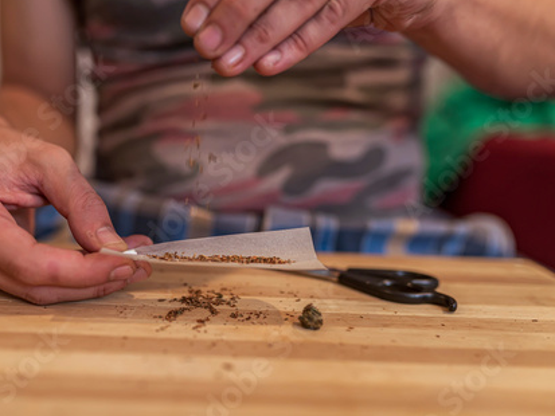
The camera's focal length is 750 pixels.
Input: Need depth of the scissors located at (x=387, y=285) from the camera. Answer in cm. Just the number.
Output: 40.7
